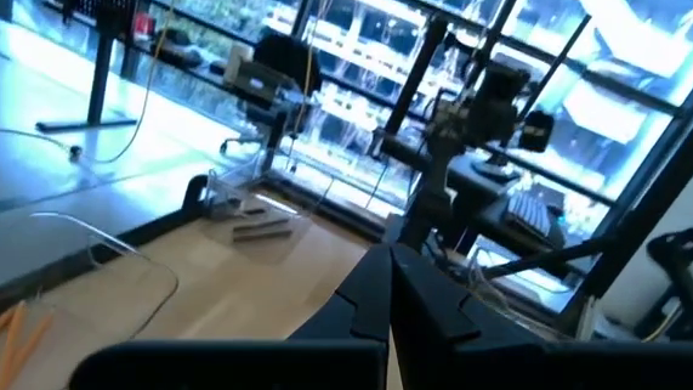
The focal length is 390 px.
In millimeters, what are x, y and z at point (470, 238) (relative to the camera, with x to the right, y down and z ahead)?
(378, 133, 1190)

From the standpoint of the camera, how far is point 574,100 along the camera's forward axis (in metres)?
3.206

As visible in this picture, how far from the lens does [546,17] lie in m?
3.085

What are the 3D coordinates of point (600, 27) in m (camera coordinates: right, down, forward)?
(2.028, -1.338, 3.079)

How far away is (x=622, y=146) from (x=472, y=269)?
307.5cm

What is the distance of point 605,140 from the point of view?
3.176 m

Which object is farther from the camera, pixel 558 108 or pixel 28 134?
pixel 558 108

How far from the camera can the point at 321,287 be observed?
0.635m

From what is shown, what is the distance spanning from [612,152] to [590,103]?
1.442ft

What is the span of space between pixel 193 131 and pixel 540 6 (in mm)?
2894

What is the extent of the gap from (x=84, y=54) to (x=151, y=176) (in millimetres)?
1921

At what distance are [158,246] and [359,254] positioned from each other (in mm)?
371

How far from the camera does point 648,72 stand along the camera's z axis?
3014 mm

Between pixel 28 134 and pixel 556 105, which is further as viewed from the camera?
pixel 556 105

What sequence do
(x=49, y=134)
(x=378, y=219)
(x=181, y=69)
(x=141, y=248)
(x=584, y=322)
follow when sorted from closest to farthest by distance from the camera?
(x=141, y=248), (x=584, y=322), (x=378, y=219), (x=181, y=69), (x=49, y=134)

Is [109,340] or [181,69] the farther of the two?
[181,69]

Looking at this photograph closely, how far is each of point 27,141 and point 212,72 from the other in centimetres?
98.9

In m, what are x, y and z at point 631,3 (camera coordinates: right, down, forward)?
(2.210, -1.485, 2.980)

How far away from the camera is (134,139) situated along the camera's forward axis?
248.2 cm

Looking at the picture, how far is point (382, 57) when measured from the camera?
318.3cm

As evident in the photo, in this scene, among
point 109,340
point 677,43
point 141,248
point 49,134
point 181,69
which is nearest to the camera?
point 109,340

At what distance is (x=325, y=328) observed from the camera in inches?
2.41

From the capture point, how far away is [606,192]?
324.9 cm
